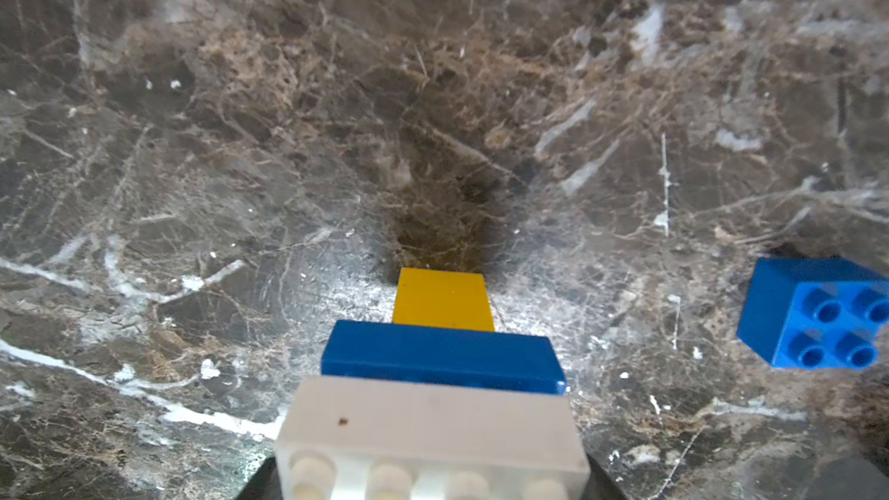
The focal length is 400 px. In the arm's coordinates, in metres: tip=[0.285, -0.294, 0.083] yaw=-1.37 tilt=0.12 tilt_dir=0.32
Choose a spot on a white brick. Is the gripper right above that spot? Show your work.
White brick: at (433, 441)
Where the gripper would land: (425, 480)
Gap right in the picture ≈ 0.002 m
Gap up in the picture ≈ 0.018 m
Picture right, in the arm's axes = (cos(yaw), sin(yaw)) = (cos(-1.37), sin(-1.37)) = (0.199, -0.980)
Picture up, in the arm's axes = (-sin(yaw), cos(yaw)) = (0.980, 0.199)
Move = gap right * picture right + gap up * picture up = 0.002 * (0.199, -0.980) + 0.018 * (0.980, 0.199) = (0.018, 0.002) m
Target = tip + move = (0.285, -0.294) + (0.018, 0.002) = (0.303, -0.292) m
Distance to move = sqrt(0.018^2 + 0.002^2) = 0.018 m
Lined up (within 0.02 m)? 0.018 < 0.02, so yes
